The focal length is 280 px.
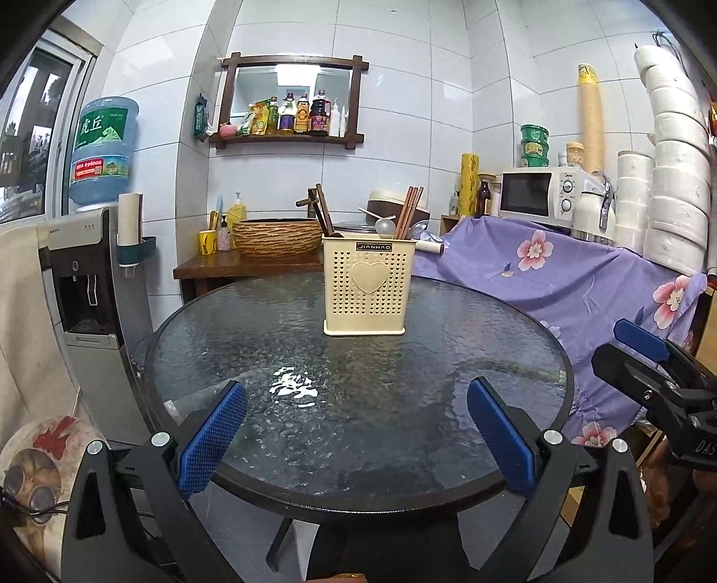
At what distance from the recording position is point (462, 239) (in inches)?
46.89

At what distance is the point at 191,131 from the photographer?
0.812 metres

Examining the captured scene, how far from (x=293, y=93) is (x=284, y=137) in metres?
0.310

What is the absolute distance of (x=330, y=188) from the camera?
132.1 cm

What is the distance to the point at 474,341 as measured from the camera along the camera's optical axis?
442 millimetres

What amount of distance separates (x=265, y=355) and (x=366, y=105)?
4.623 ft

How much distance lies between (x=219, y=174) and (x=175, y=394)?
4.148 feet

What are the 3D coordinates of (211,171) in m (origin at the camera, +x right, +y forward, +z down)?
(-0.742, 1.136, -0.660)

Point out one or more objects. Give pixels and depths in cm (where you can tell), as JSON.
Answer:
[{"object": "cream holder", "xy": [369, 287], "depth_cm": 42.0}, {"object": "round glass bench", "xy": [359, 404]}, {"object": "spoon", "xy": [384, 227], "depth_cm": 46.3}]

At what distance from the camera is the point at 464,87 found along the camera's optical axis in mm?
1245

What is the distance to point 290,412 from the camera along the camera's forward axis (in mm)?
267

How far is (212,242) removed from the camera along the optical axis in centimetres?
110.5

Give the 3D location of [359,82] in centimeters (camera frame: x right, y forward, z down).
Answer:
(0.7, 111.7, -115.7)

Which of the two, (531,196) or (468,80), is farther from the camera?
(468,80)

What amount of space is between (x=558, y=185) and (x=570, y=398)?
904 millimetres

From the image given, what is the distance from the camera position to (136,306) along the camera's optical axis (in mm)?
789

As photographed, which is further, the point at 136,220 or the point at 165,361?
the point at 136,220

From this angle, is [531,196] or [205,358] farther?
[531,196]
